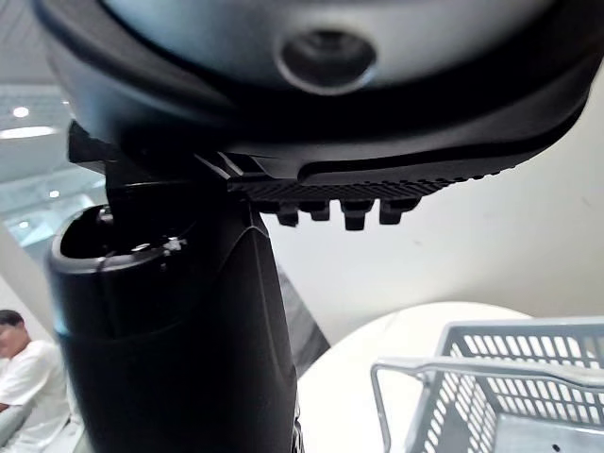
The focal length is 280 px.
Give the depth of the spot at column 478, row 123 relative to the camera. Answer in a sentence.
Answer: The spot at column 478, row 123 lies at roughly 2.0 in from the camera.
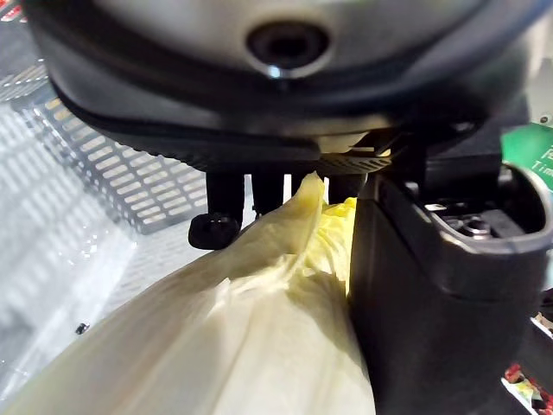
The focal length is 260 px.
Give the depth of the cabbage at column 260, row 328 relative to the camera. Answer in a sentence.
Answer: The cabbage at column 260, row 328 lies at roughly 2.8 in from the camera.
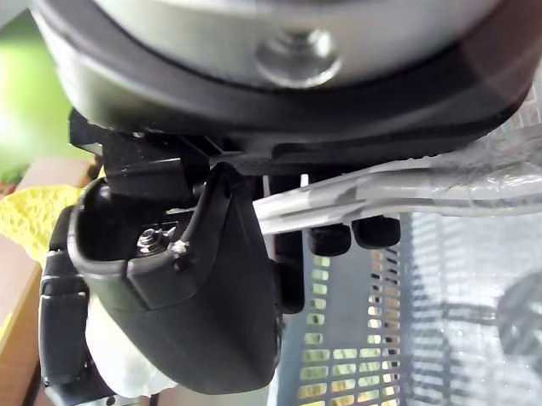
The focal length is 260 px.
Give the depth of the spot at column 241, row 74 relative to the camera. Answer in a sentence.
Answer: The spot at column 241, row 74 lies at roughly 1.8 in from the camera.
